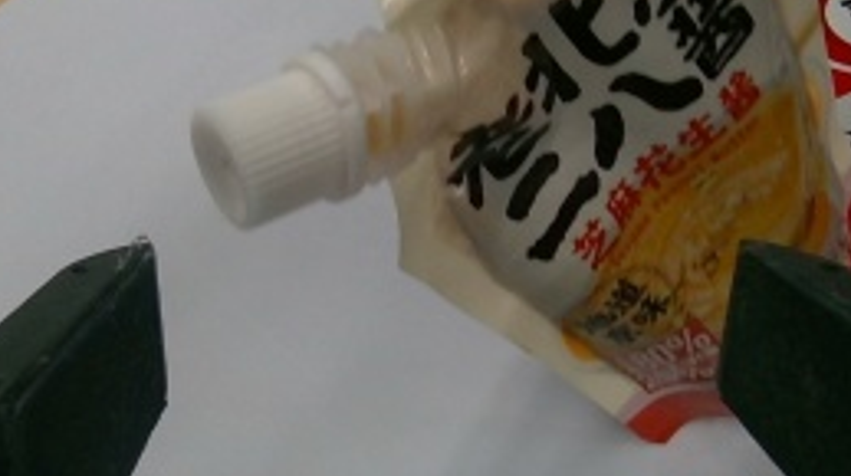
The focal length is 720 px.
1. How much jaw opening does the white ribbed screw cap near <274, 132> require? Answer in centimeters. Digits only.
2
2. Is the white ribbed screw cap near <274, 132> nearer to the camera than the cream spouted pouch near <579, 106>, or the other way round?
white ribbed screw cap
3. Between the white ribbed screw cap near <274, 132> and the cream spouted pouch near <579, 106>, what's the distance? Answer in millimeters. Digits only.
62
